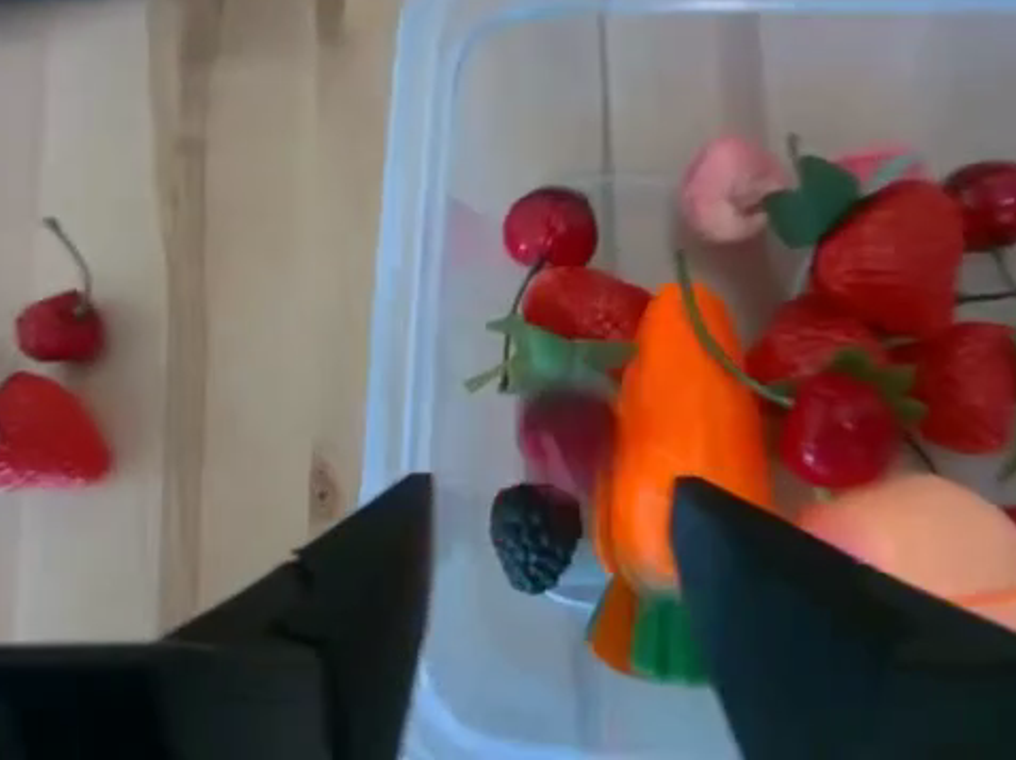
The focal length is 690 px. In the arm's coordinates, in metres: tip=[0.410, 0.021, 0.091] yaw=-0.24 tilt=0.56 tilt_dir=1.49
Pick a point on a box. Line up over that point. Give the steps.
Box: pixel (784, 569)
Where the gripper would land: (558, 511)
Offset right in the image ~ 0.025 m
Offset up in the image ~ -0.008 m
Image right, in the arm's axes = (cos(yaw), sin(yaw)) = (cos(-0.24), sin(-0.24)) = (0.971, -0.238)
Image up, in the arm's axes = (-sin(yaw), cos(yaw)) = (0.238, 0.971)
Move = offset right * image right + offset up * image up = 0.025 * (0.971, -0.238) + (-0.008) * (0.238, 0.971) = (0.022, -0.014) m
Target = tip + move = (0.410, 0.021) + (0.022, -0.014) = (0.432, 0.007) m
Length of the move = sqrt(0.022**2 + (-0.014)**2) = 0.026 m
Already lined up (within 0.02 m)? 0.026 >= 0.02, so no
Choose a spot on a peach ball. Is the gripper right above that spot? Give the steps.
Peach ball: pixel (931, 535)
Where the gripper would land: (558, 511)
Offset right in the image ~ 0.072 m
Offset up in the image ~ -0.006 m
Image right, in the arm's axes = (cos(yaw), sin(yaw)) = (cos(-0.24), sin(-0.24)) = (0.971, -0.238)
Image up, in the arm's axes = (-sin(yaw), cos(yaw)) = (0.238, 0.971)
Move = offset right * image right + offset up * image up = 0.072 * (0.971, -0.238) + (-0.006) * (0.238, 0.971) = (0.068, -0.023) m
Target = tip + move = (0.410, 0.021) + (0.068, -0.023) = (0.478, -0.002) m
Length of the move = sqrt(0.068**2 + (-0.023)**2) = 0.072 m
Lined up (within 0.02 m)? 0.072 >= 0.02, so no
